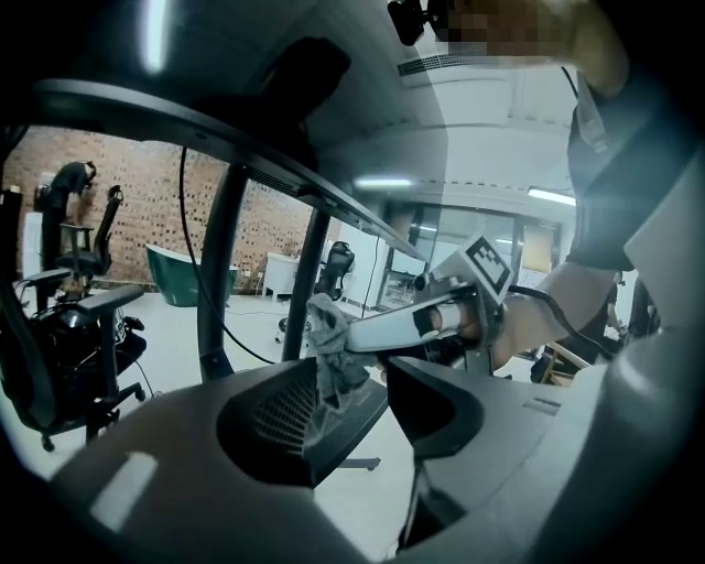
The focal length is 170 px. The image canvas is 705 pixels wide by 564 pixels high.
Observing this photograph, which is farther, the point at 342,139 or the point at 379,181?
the point at 379,181

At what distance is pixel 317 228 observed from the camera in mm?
383

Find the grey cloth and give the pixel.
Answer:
[332,367]

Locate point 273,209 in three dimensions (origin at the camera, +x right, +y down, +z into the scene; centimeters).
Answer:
(-148.4, -129.8, 281.3)

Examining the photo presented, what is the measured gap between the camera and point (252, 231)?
2.62 meters

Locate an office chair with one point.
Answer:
(76, 331)

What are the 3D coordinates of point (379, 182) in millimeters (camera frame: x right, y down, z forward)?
(48, -179, 281)

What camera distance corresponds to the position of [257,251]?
278.6cm

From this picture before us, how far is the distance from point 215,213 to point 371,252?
3506 mm

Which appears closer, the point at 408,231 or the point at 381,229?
the point at 381,229

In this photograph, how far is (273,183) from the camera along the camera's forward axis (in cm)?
19.3

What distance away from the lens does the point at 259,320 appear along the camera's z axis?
1991 mm

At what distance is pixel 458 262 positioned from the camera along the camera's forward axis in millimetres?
137

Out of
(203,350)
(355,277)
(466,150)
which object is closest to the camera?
(203,350)

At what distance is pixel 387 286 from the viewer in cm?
371.7

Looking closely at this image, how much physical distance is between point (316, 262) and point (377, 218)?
0.18 meters

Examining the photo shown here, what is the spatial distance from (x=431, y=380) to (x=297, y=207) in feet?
12.10

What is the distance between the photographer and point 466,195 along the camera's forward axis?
2840 mm

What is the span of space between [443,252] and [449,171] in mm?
1608
